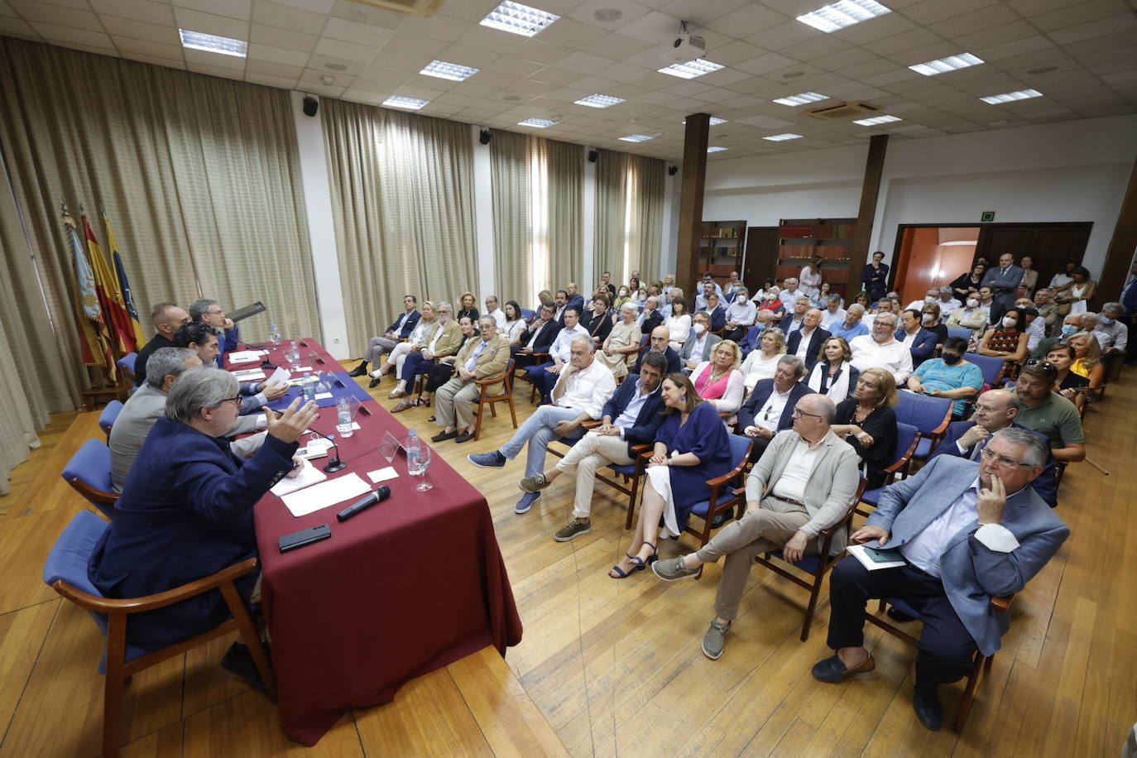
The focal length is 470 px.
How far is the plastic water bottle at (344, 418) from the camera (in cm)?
267.0
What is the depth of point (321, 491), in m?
1.94
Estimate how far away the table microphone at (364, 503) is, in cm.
185.0
